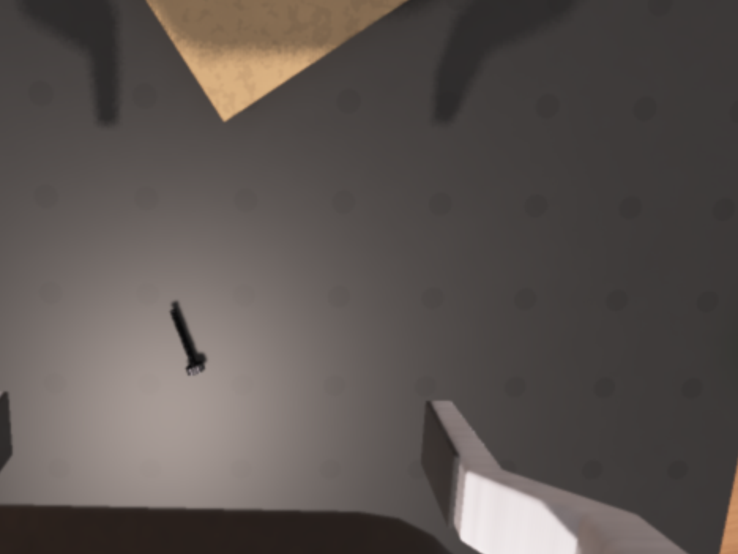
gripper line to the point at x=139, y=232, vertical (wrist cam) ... Up 2 centimetres.
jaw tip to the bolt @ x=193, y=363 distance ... 11 centimetres.
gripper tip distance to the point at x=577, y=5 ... 20 centimetres.
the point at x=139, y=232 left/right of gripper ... Left.
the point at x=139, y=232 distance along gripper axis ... 11 centimetres.
